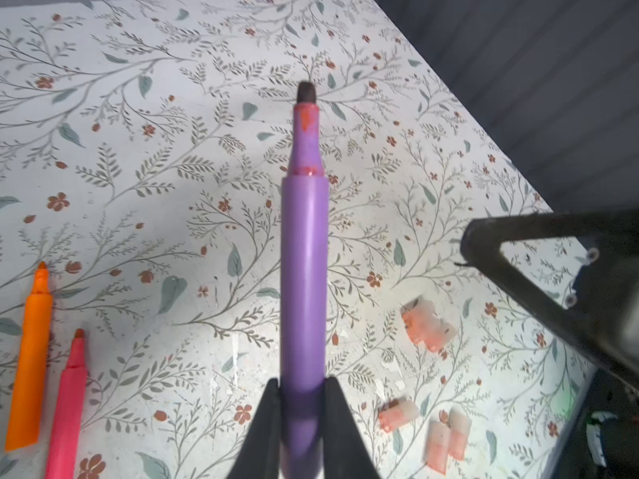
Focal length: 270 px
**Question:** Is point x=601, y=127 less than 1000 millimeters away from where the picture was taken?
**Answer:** yes

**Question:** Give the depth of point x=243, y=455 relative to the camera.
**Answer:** 6.0 centimeters

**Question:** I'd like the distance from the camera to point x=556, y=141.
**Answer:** 49.1 centimeters

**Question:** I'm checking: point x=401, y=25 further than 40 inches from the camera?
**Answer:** no

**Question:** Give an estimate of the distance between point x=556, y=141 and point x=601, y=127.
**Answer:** 5.4 centimeters

